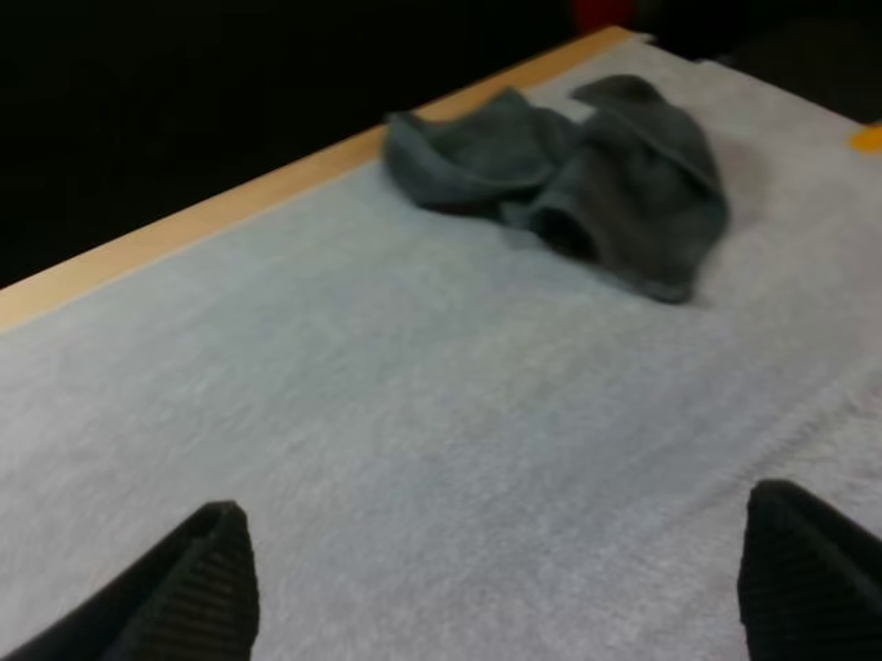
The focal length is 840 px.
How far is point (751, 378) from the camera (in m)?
0.523
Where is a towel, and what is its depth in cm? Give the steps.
Location: (579, 172)
Endpoints: (462, 115), (728, 220)
Size in the image = √((728 - 462)² + (220 - 115)²) = 286 px
Real size ≈ 22.2 cm
Depth = focal length · real size / size in the image = 840 · 22.2 / 286 = 65.2 cm
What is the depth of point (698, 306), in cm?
57.3
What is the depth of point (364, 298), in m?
0.615
